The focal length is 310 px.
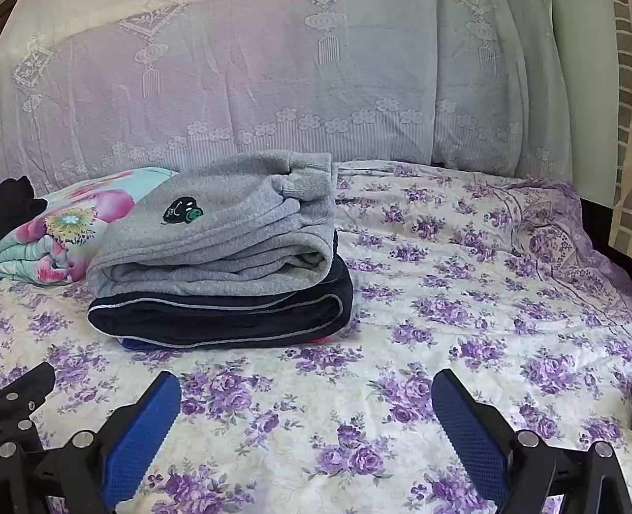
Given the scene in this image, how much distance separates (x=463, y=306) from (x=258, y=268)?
269 millimetres

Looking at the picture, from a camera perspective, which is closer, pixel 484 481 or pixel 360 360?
pixel 484 481

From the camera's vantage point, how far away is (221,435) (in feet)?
0.602

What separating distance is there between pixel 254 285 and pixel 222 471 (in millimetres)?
151

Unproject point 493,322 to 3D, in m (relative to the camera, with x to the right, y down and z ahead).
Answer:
(0.222, 0.076, 0.340)

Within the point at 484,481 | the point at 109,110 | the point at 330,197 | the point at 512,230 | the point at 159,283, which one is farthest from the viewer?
the point at 109,110

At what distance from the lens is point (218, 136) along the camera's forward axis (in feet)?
2.307

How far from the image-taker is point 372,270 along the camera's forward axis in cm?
48.2

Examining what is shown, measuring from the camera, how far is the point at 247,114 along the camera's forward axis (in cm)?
68.6

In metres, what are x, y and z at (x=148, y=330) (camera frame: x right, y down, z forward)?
(-0.158, 0.067, 0.258)

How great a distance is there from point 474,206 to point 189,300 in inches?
22.63

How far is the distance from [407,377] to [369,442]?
3.23 inches

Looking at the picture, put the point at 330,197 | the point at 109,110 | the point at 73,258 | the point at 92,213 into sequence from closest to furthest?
the point at 330,197 < the point at 73,258 < the point at 92,213 < the point at 109,110

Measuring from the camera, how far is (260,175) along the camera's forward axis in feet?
1.127

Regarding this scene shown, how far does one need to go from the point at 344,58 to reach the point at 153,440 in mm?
761

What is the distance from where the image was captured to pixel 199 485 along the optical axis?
142mm

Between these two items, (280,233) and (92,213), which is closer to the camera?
(280,233)

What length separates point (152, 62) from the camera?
62.3 cm

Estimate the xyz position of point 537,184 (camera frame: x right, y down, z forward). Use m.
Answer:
(0.575, -0.203, 0.651)

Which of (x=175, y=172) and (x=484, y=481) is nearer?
(x=484, y=481)

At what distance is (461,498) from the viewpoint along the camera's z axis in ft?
0.435

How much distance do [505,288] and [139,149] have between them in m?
0.877

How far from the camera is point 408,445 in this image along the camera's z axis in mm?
180
